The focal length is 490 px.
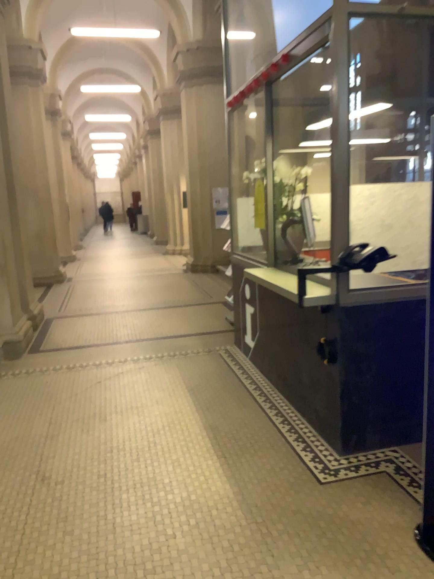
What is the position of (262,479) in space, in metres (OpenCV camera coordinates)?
(0.25, 1.08, 2.67)

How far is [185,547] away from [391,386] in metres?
1.51

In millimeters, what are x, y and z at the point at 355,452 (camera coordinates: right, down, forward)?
(832, 1013, 2908)

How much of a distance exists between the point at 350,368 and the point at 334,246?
0.72 m

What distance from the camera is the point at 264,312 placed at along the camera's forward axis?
164 inches

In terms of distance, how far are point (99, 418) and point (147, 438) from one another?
511mm

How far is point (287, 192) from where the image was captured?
4391 millimetres

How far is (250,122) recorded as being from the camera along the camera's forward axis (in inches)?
159

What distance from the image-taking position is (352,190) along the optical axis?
273cm

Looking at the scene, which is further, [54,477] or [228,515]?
[54,477]

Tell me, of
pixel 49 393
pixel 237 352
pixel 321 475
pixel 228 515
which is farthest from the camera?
pixel 237 352

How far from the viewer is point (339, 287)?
2.73 metres

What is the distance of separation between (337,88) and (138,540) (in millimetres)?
2456

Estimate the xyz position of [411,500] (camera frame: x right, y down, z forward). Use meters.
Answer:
(0.99, 1.10, 2.45)

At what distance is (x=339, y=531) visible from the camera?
2234mm

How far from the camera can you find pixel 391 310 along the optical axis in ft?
9.29

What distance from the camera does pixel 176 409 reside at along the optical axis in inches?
143

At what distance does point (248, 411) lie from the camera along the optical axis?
3.55 m

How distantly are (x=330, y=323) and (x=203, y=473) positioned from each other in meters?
1.13

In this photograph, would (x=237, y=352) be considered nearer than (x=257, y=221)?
No

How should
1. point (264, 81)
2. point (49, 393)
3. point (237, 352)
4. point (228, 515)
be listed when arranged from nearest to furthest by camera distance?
1. point (228, 515)
2. point (264, 81)
3. point (49, 393)
4. point (237, 352)

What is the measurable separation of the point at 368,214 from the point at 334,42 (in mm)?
929

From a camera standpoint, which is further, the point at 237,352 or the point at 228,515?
the point at 237,352
